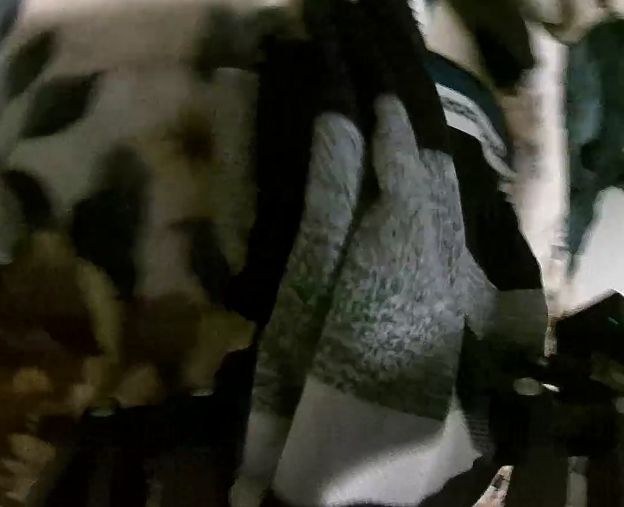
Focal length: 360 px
[request] Is the spot at (565,35) farther from the camera than the spot at (613,266), or is it the other way around?
[reply] spot at (613,266)
[request] The spot at (500,28) — depth, in inches?
[reply] 6.2
[request] Check whether the spot at (593,235) lies at a greater depth than the spot at (486,0). Write 1 for yes and 0 for no.
[reply] 1
[request] Depth estimate for the spot at (601,276), please. Use inches.
[reply] 29.0
[request] How far into the scene is the spot at (574,133), counting from the camera, in inches?
[reply] 16.0
